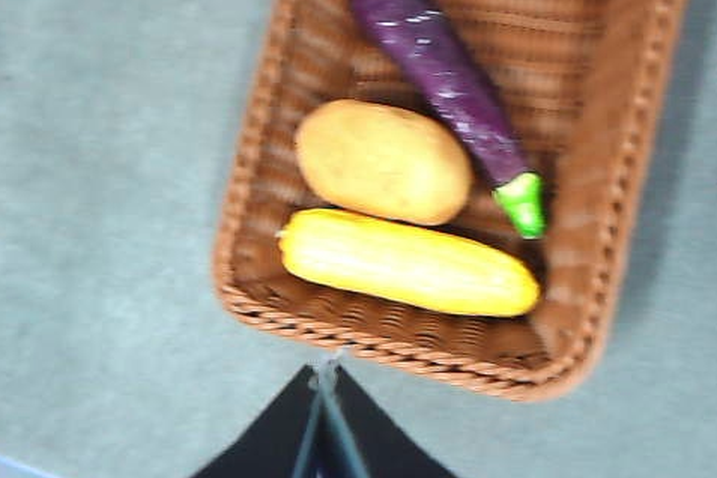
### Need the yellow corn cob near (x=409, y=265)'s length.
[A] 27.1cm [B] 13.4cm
B

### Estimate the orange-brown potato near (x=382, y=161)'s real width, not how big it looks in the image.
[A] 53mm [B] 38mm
A

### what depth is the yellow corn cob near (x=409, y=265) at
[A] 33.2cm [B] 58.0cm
A

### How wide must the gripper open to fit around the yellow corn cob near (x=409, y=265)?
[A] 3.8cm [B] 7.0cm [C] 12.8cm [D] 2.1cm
A

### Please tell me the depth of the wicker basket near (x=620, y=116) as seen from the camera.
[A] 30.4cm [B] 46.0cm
A

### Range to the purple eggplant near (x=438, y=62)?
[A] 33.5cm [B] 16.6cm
A

